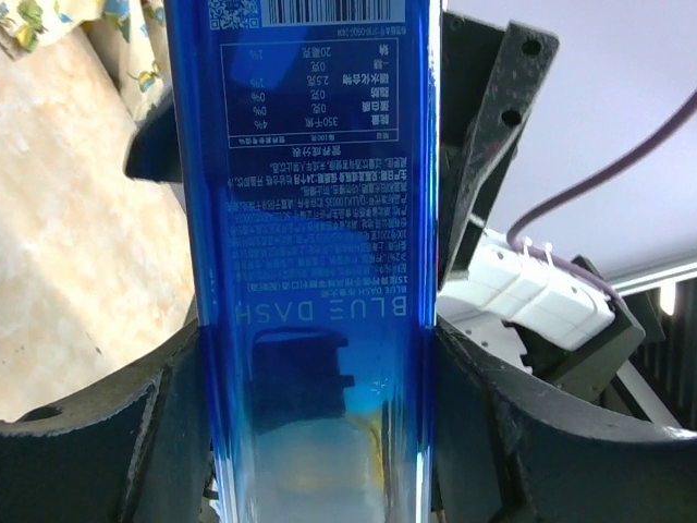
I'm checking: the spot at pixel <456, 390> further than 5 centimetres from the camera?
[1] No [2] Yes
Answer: 2
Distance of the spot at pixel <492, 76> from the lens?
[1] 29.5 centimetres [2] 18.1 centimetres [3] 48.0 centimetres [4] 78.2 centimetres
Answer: 2
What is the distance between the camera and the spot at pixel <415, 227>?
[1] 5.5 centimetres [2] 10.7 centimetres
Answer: 2
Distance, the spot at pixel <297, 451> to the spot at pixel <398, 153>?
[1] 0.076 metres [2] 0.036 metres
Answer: 1
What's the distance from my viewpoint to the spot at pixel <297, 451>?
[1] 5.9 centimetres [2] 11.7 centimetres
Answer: 2
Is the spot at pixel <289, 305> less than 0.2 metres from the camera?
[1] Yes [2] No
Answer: 1
